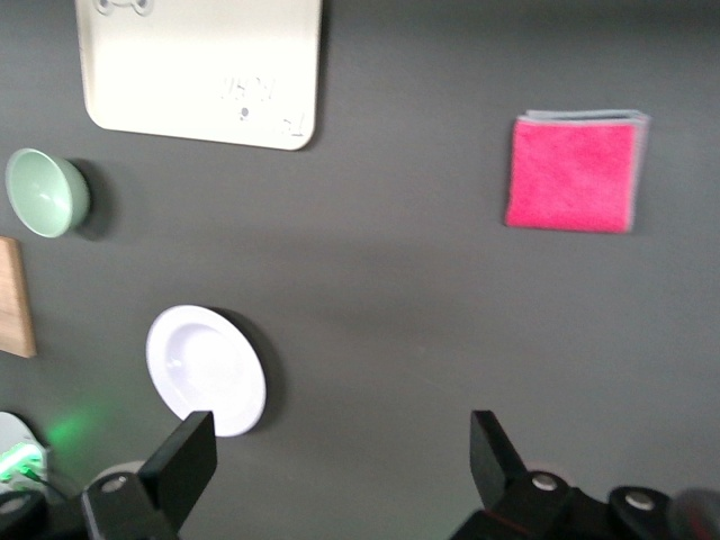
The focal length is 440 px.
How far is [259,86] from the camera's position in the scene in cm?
55.4

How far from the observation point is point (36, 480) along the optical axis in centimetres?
93.0

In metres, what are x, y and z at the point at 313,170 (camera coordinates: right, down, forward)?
(-0.065, -0.130, 0.560)

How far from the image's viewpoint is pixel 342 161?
543 millimetres

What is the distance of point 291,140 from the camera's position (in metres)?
0.556

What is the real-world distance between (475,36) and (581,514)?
18.78 inches

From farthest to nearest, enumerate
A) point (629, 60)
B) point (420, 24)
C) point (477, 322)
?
1. point (477, 322)
2. point (420, 24)
3. point (629, 60)

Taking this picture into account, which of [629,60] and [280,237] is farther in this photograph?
[280,237]

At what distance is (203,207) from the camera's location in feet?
2.084

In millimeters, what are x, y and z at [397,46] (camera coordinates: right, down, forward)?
(38, -253, 488)

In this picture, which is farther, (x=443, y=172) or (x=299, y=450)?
(x=299, y=450)

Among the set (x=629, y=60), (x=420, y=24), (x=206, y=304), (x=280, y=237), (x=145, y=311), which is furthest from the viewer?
(x=145, y=311)

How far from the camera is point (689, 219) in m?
0.434

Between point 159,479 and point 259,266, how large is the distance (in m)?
0.527

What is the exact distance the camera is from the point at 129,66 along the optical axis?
61.4 cm

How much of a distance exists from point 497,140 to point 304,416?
47.8cm

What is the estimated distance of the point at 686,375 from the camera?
0.470 meters

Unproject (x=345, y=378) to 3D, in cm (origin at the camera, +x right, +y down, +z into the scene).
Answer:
(-2.6, 15.3, 62.2)

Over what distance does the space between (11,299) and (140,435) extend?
1.189 ft

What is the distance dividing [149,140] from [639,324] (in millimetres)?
690

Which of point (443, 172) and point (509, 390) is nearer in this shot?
point (443, 172)

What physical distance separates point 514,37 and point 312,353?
0.468 m

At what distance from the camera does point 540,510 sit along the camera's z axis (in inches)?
3.68
